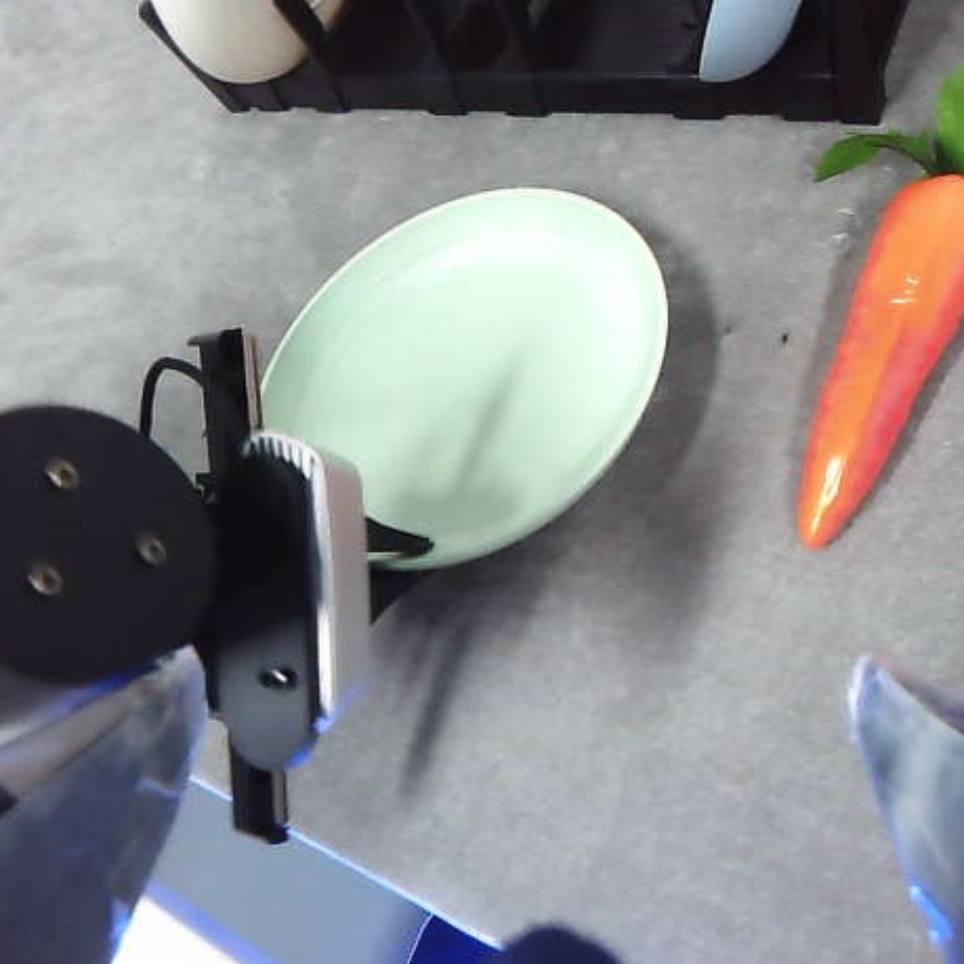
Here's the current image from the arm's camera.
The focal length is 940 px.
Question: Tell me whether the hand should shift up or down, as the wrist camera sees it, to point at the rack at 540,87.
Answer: up

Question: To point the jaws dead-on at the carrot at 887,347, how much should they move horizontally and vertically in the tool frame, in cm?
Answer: right 12.4, up 0.2

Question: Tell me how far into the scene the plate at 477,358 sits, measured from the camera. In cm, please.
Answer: 44.0

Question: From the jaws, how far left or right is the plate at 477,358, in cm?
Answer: left 2.6

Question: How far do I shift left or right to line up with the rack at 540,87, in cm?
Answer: right 0.4

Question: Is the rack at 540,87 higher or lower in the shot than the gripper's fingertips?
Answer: higher

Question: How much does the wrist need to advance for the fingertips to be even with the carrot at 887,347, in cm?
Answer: 21.5

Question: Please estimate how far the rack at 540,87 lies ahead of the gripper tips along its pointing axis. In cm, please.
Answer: 39.3

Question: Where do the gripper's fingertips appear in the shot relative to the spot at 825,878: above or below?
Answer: above

